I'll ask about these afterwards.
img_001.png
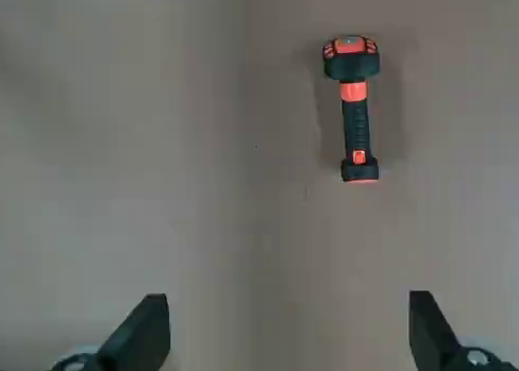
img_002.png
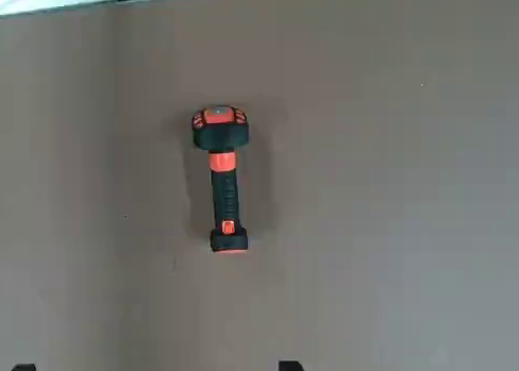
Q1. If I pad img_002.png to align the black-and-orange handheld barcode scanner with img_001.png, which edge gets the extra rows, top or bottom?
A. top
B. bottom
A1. B

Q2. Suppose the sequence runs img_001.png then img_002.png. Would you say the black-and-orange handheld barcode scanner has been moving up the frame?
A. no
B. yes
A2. A

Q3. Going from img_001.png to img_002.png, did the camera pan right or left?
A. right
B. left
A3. A

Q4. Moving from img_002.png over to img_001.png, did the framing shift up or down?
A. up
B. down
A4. B

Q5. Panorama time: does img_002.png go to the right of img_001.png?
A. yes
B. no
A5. A

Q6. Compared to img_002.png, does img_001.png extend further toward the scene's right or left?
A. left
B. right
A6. A

